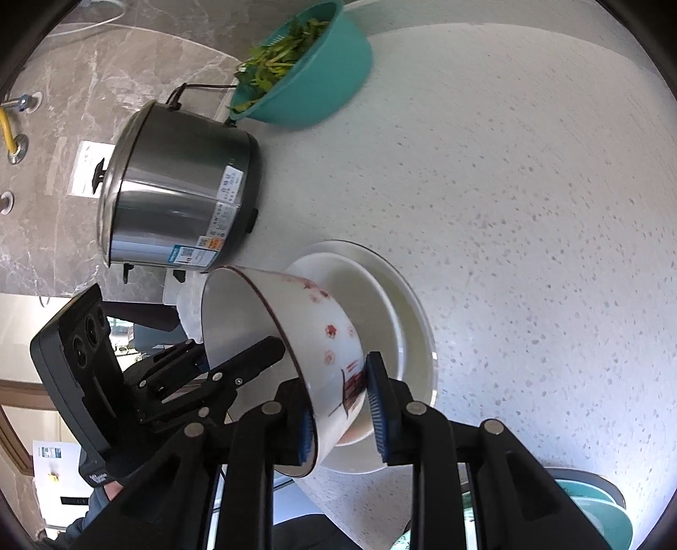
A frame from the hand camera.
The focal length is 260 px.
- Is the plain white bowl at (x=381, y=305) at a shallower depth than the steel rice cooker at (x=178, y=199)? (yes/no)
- Yes.
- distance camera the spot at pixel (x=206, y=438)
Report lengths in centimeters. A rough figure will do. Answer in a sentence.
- The depth of the spot at pixel (x=206, y=438) is 6 centimeters.
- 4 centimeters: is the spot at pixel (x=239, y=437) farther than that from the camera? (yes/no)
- Yes.
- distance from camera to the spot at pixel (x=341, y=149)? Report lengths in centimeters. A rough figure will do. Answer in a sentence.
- From where the picture was taken, the spot at pixel (x=341, y=149) is about 22 centimeters away.
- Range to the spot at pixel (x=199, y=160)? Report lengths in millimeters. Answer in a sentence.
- The spot at pixel (x=199, y=160) is at a depth of 247 millimeters.
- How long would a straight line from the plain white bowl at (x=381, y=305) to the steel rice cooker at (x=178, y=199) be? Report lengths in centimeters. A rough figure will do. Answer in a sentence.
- The Euclidean distance from the plain white bowl at (x=381, y=305) to the steel rice cooker at (x=178, y=199) measures 26 centimeters.
